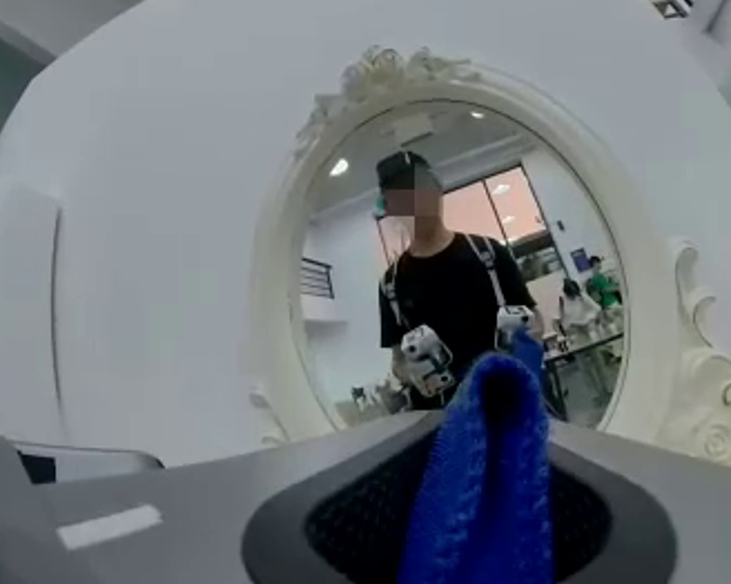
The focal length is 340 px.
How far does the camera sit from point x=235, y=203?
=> Somewhere near 22.6 inches.
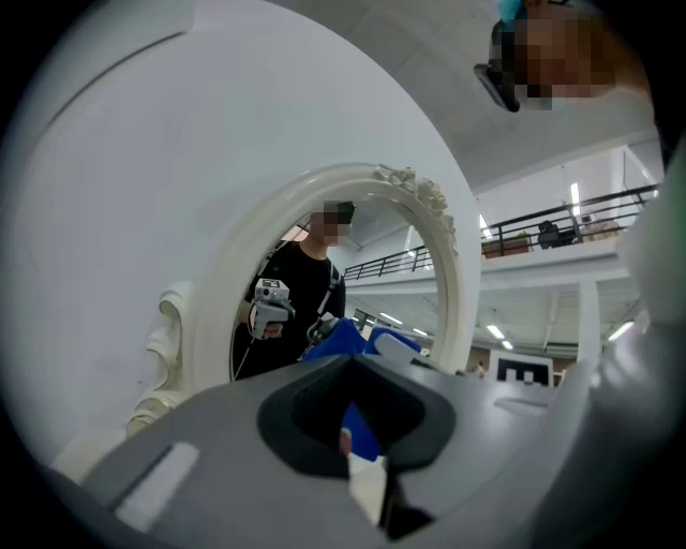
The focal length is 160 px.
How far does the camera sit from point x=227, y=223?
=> Somewhere near 6.6 inches.
